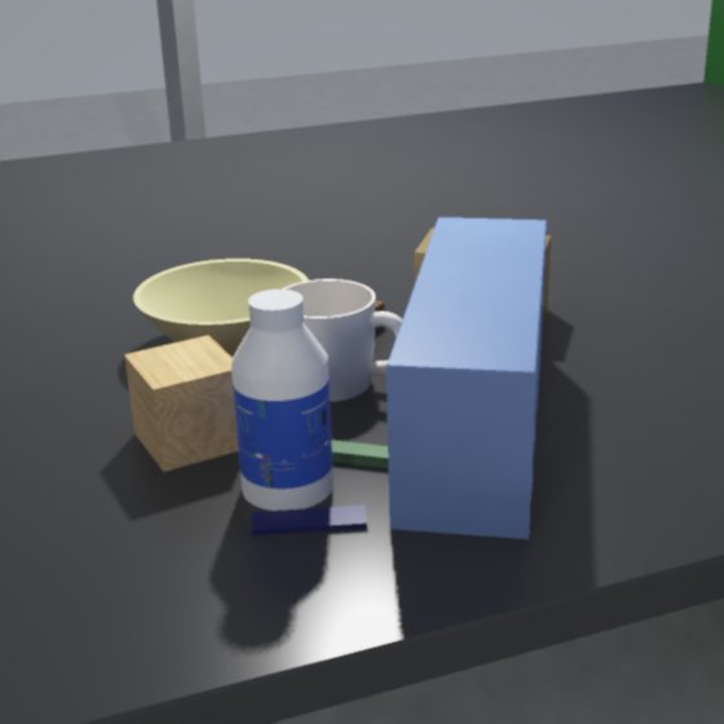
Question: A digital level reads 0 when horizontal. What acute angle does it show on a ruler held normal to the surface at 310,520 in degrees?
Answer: 88 deg

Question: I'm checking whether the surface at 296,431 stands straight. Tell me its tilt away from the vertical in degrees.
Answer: 0 deg

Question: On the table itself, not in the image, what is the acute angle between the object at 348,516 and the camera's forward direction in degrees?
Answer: 87 deg

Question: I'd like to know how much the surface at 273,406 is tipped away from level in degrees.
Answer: 90 deg

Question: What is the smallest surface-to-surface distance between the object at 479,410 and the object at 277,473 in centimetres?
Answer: 4.0 centimetres

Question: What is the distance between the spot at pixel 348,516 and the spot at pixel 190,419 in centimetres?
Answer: 12.3 centimetres

